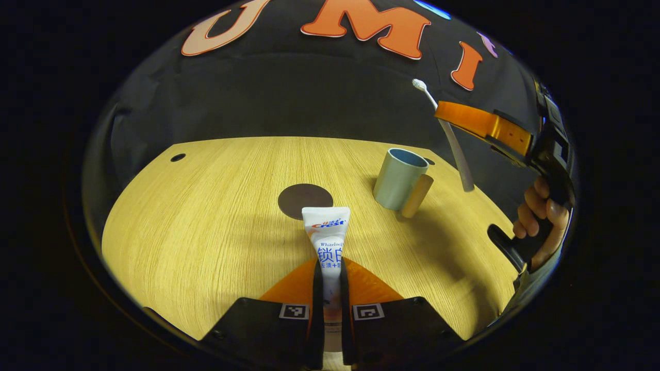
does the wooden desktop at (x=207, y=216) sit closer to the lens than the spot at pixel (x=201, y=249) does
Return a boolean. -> False
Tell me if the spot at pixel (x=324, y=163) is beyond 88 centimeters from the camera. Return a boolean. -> False
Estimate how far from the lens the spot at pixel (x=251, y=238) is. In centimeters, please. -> ~21.9 centimeters.
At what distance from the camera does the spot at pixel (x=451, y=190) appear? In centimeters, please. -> ~42.5 centimeters.
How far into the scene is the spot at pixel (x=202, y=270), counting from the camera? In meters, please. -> ~0.153 meters.
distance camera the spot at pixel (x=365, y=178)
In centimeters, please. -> ~39.9 centimeters.
